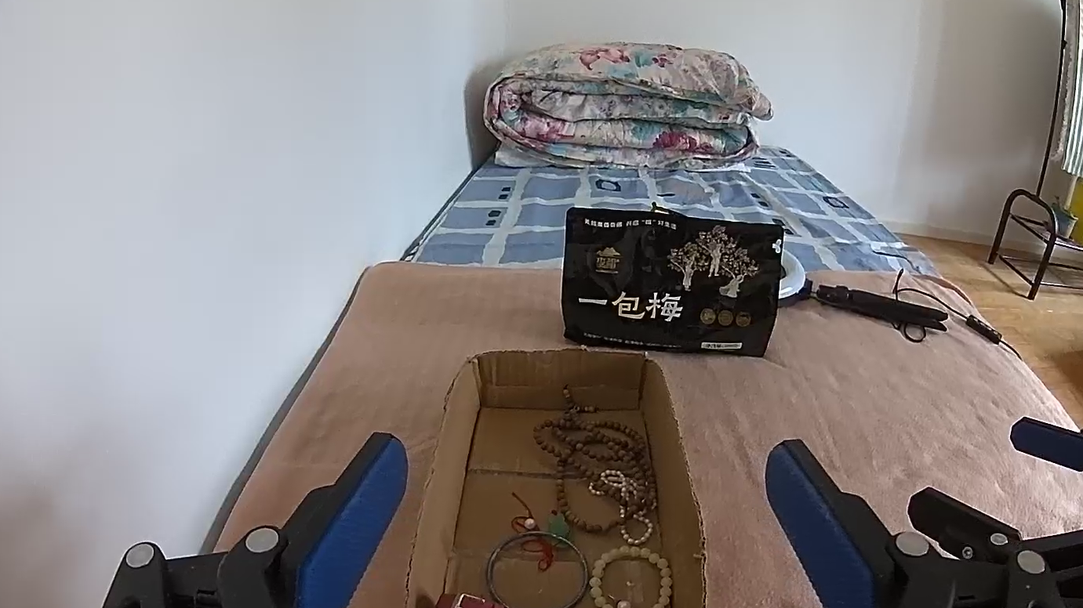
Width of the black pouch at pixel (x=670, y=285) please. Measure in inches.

6.0 in

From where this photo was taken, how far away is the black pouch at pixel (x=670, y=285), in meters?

0.514 m

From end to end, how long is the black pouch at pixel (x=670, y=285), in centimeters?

23.7 cm

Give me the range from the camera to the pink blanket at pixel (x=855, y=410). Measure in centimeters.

44.4 cm

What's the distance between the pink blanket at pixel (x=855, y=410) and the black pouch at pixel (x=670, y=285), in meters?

0.244 m

